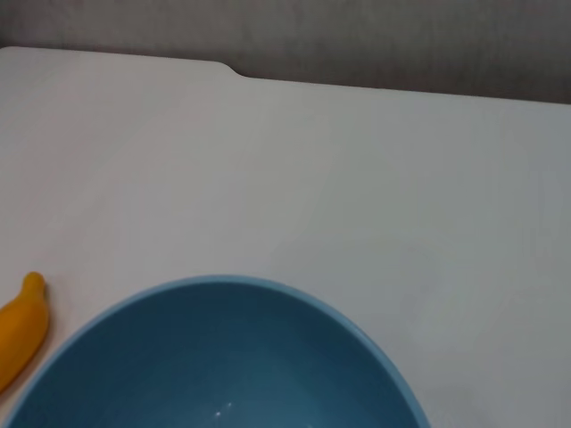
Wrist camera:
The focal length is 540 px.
[request] The spot at pixel (256,116) — depth? Use cm. Tell me briefly.
[reply] The camera is 52.8cm from the spot at pixel (256,116).
[request] Find the depth of the spot at pixel (532,219). Use cm. Tell me briefly.
[reply] 36.3cm or so.
[request] Check whether the spot at pixel (495,133) lies at a greater depth than the spot at pixel (314,87).
[reply] no
